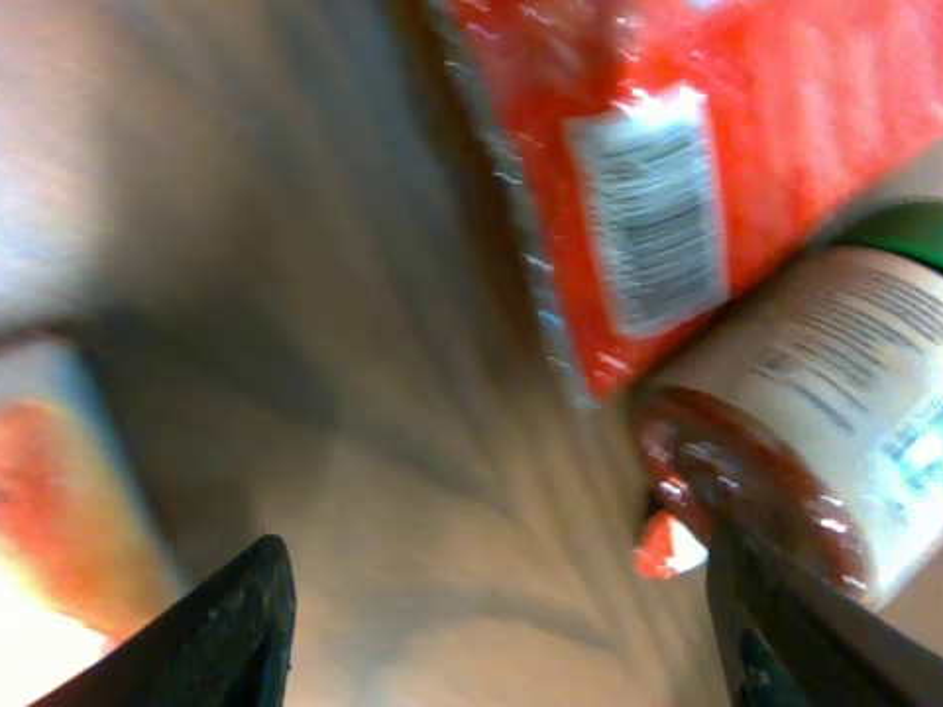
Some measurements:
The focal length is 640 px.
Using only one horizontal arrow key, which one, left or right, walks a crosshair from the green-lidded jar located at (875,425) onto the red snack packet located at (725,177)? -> left
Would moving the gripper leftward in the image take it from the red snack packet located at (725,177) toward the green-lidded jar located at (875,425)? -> no
